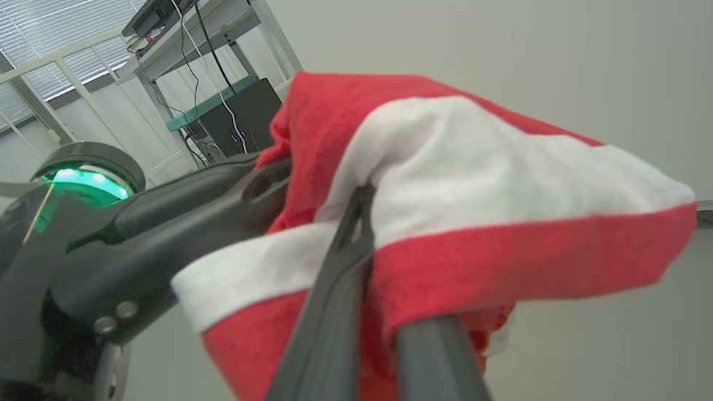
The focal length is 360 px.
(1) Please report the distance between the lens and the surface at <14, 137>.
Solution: It's roughly 255.3 centimeters from the lens.
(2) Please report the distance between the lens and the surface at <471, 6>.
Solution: It's roughly 52.6 centimeters from the lens.
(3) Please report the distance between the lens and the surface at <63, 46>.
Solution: It's roughly 284.1 centimeters from the lens.
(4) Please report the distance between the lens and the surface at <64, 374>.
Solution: It's roughly 7.9 centimeters from the lens.
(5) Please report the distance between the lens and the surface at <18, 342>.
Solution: It's roughly 7.5 centimeters from the lens.
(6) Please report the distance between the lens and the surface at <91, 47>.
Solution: It's roughly 297.0 centimeters from the lens.
